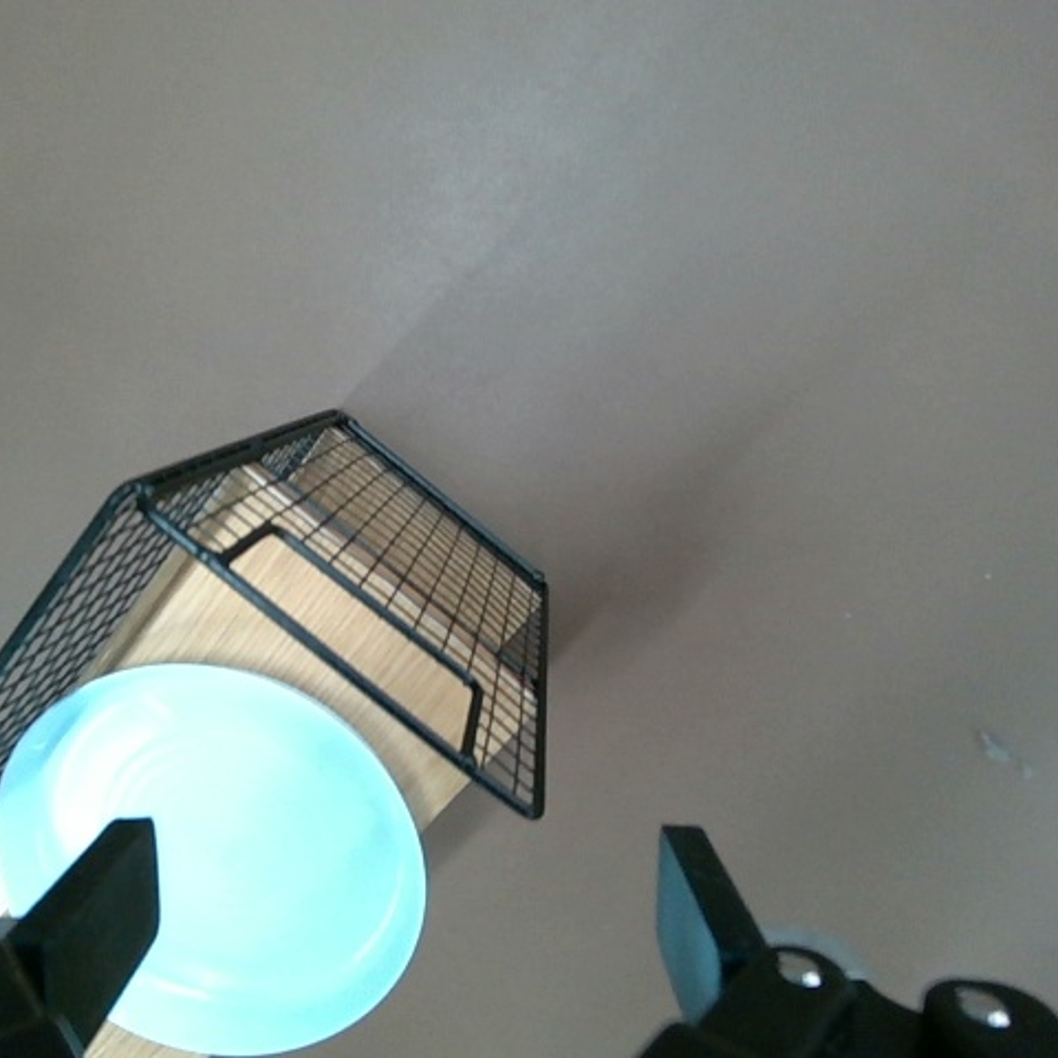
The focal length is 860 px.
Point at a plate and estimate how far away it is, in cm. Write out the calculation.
Pixel: (294, 887)
Edge pixels: (71, 695), (360, 1017)
Apparent size = √((360 - 71)² + (1017 - 695)²) = 433 px
True size ≈ 18.9 cm
Distance from the camera = focal length · true size / apparent size = 860 · 18.9 / 433 = 37.5 cm
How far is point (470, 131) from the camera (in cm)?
44.1
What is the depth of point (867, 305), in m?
0.445
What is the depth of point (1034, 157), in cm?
42.0
